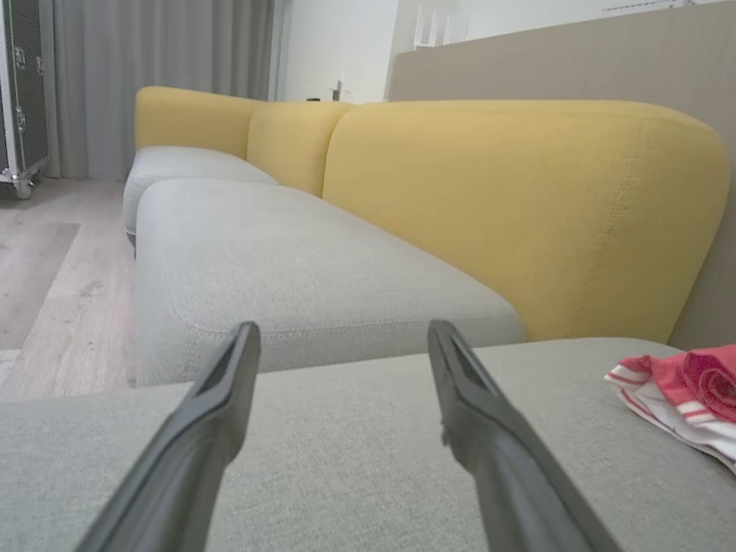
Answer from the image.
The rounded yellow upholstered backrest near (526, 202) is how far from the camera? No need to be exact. 77 cm.
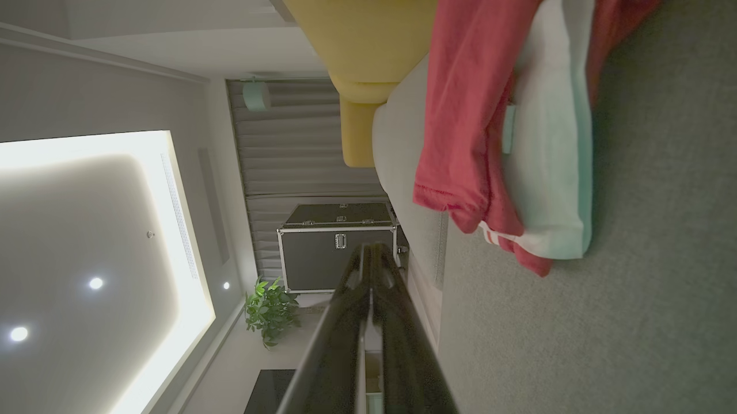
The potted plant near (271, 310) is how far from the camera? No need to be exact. 336 cm.
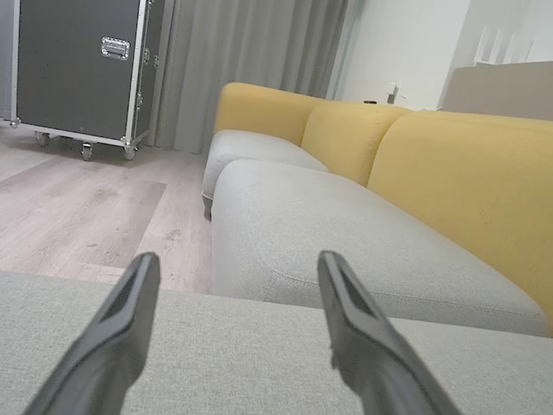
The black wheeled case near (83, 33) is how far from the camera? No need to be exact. 224 cm.
